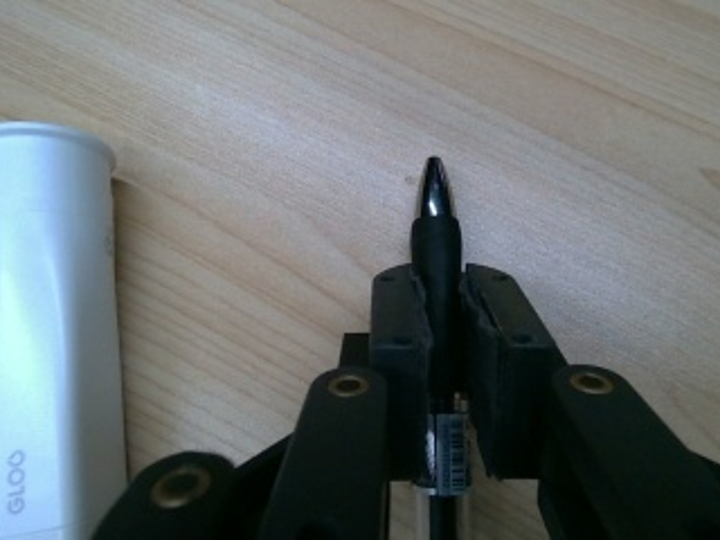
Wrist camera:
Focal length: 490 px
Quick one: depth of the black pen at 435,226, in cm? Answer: 9.2 centimetres.
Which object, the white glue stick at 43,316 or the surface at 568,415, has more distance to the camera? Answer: The white glue stick at 43,316.
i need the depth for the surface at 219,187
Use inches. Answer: 4.9 inches.
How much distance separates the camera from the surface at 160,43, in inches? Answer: 5.4 inches.
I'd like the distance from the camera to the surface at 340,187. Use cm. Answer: 12.3 centimetres.
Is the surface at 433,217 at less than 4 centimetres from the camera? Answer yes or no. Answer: No.
